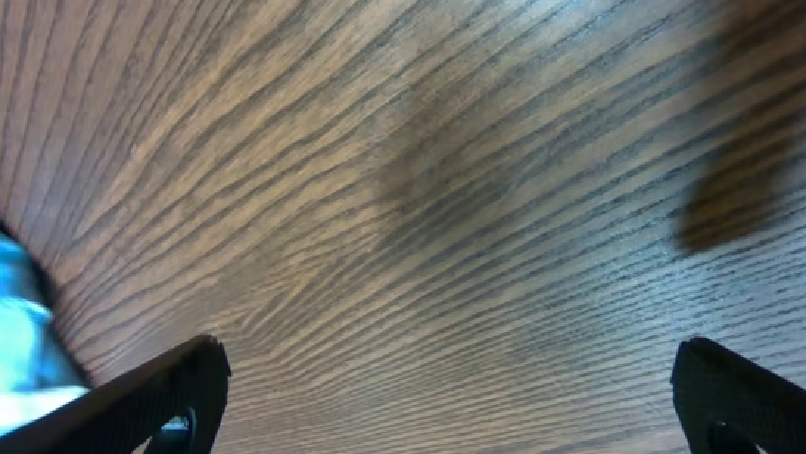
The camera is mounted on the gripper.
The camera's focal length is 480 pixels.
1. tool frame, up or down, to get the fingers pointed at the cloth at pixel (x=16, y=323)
down
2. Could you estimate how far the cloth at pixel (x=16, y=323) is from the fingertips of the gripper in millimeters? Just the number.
282
